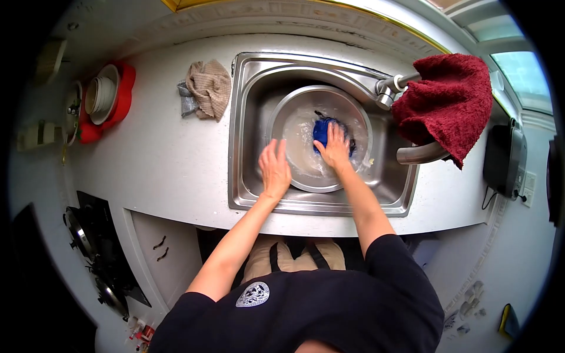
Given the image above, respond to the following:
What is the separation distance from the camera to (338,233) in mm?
522

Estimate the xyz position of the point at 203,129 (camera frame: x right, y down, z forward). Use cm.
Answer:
(-21.8, -13.5, 43.7)

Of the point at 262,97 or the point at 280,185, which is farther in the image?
the point at 262,97

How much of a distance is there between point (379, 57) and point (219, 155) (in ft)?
1.766

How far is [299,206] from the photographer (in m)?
0.505

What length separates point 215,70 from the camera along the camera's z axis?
0.387 m

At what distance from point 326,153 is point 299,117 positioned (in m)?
0.156

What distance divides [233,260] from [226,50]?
52.6cm

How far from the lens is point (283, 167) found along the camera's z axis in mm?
468

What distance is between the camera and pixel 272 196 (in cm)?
45.6

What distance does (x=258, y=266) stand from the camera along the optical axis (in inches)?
20.80

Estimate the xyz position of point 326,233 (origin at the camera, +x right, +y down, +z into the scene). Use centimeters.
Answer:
(12.2, 16.0, 51.7)

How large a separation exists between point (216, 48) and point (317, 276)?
1.936ft

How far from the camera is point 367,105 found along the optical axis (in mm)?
525

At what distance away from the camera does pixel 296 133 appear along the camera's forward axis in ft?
1.984

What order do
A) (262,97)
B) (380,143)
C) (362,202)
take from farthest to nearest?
(380,143)
(262,97)
(362,202)

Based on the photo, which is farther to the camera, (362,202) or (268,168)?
(268,168)

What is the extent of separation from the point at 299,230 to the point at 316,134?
31.9 cm

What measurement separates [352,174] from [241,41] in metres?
0.476

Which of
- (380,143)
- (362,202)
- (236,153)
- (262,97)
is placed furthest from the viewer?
(380,143)

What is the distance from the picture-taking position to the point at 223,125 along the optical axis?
43.7 cm

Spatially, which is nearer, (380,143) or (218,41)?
(218,41)

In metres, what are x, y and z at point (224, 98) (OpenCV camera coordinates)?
(-0.154, -0.208, 0.410)
